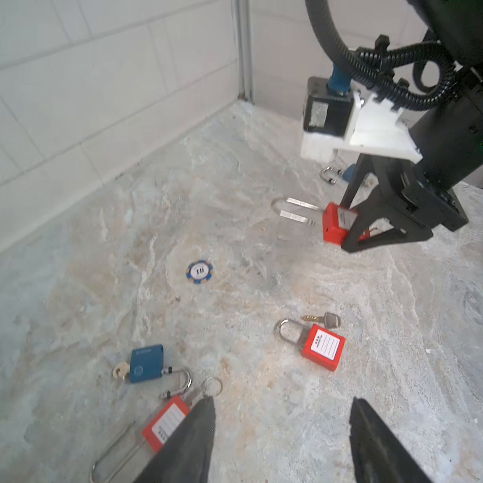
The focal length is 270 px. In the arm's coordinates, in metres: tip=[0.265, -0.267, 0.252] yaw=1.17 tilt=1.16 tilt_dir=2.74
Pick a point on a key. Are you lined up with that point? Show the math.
Key: pixel (322, 320)
Where the gripper would land, going straight down: (276, 469)
Error right in the picture: about 0.063 m
Error up in the picture: about 0.157 m
Picture right, in the arm's axes = (cos(yaw), sin(yaw)) = (cos(1.17), sin(1.17)) = (0.390, 0.921)
Picture up, in the arm's axes = (-sin(yaw), cos(yaw)) = (-0.921, 0.390)
Move = error right * picture right + error up * picture up = 0.063 * (0.390, 0.921) + 0.157 * (-0.921, 0.390) = (-0.120, 0.119) m
Target = tip + move = (0.265, -0.267) + (-0.120, 0.119) = (0.145, -0.148) m
Distance to move = sqrt((-0.120)^2 + 0.119^2) = 0.169 m
Lined up (within 0.02 m)? 0.169 >= 0.02, so no
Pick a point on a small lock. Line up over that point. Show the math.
Small lock: pixel (322, 349)
Where the gripper would land, going straight down: (276, 469)
Error right in the picture: about 0.056 m
Error up in the picture: about 0.111 m
Picture right, in the arm's axes = (cos(yaw), sin(yaw)) = (cos(1.17), sin(1.17)) = (0.390, 0.921)
Picture up, in the arm's axes = (-sin(yaw), cos(yaw)) = (-0.921, 0.390)
Move = error right * picture right + error up * picture up = 0.056 * (0.390, 0.921) + 0.111 * (-0.921, 0.390) = (-0.080, 0.095) m
Target = tip + move = (0.265, -0.267) + (-0.080, 0.095) = (0.185, -0.172) m
Distance to move = sqrt((-0.080)^2 + 0.095^2) = 0.124 m
Lined up before the move (within 0.02 m)? 0.124 >= 0.02, so no
